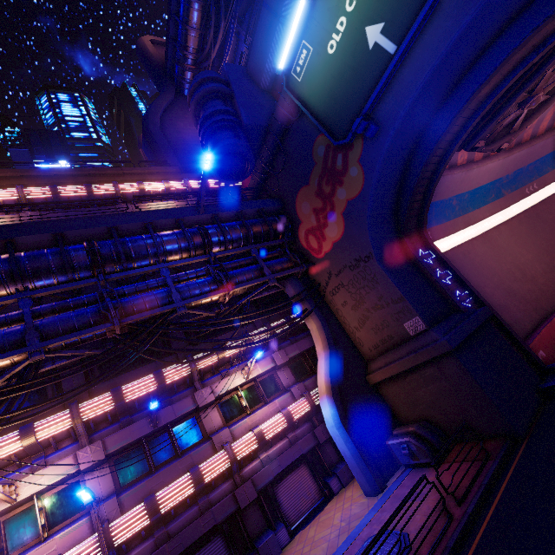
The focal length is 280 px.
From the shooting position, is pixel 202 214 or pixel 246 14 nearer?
pixel 202 214

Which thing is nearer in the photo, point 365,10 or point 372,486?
point 365,10

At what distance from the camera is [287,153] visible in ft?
54.4

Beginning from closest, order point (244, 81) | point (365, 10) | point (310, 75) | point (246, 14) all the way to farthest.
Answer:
point (365, 10)
point (310, 75)
point (244, 81)
point (246, 14)

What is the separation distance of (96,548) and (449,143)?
73.7 feet

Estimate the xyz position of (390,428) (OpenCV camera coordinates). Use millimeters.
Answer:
(5636, 7536, 13820)

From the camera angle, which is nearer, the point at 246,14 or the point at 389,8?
the point at 389,8

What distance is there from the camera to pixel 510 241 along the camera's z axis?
19781 millimetres

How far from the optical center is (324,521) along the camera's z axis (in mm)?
12289

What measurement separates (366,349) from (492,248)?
12044mm

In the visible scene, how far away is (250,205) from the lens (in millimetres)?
16578

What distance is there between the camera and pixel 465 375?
36.2 ft

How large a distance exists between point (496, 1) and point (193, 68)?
3610 centimetres

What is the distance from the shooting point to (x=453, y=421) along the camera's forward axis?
468 inches

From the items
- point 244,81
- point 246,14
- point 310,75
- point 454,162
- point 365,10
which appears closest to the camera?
point 365,10

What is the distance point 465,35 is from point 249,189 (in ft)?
39.3

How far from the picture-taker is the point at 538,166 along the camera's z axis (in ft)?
72.7

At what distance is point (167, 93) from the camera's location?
34250mm

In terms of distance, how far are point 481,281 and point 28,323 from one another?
22.4 metres

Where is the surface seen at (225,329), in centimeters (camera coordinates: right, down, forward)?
(-329, 335, 1770)

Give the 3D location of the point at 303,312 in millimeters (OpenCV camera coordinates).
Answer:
(1457, 2000, 15805)

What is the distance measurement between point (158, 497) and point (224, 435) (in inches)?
136

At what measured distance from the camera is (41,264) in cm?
1062
